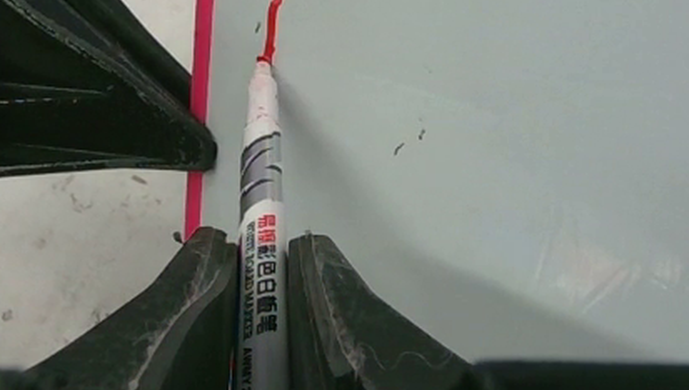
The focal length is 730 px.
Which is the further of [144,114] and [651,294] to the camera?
[144,114]

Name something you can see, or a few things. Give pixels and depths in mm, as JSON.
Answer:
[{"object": "grey marker", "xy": [259, 262], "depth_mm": 131}]

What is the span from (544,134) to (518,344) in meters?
0.052

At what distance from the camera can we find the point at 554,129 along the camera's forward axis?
15.2cm

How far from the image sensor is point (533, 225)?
162 millimetres

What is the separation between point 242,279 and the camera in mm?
127

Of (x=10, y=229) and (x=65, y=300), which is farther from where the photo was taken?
(x=10, y=229)

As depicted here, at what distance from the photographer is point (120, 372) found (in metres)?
0.075

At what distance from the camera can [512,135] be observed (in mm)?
157

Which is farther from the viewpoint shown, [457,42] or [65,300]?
[65,300]

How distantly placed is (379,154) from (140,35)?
90mm

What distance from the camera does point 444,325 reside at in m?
0.184

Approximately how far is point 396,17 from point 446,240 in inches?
2.11

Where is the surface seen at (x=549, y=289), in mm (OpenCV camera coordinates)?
(45, 20, 165)

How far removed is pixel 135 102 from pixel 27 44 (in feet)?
0.113

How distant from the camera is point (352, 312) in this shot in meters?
0.098

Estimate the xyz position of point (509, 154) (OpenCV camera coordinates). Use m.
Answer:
(0.035, -0.009, 0.159)

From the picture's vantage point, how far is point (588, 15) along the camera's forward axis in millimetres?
142
